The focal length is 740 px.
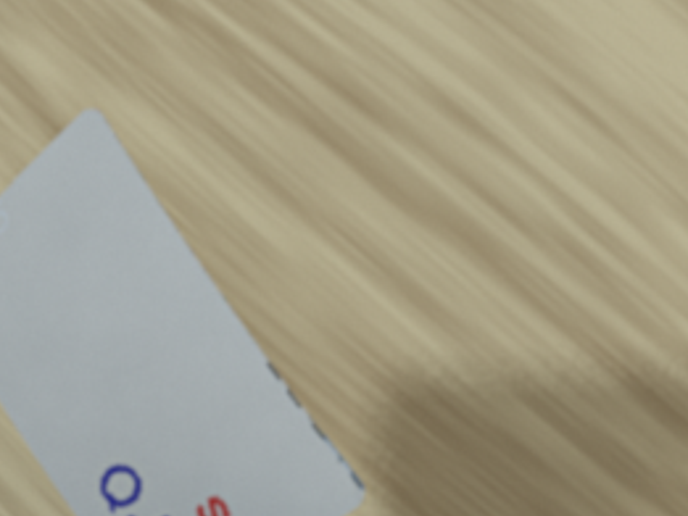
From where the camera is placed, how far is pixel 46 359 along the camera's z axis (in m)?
0.134

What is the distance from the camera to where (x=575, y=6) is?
110 millimetres

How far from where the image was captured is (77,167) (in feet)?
0.428

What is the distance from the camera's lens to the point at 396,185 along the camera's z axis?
118mm

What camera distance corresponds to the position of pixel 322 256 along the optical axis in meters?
0.122

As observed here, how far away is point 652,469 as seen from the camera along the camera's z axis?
111mm

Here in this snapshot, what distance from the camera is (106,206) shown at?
0.424 ft

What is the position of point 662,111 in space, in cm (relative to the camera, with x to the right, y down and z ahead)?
(5.0, -2.4, 10.8)

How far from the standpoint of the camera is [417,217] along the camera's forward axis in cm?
11.8
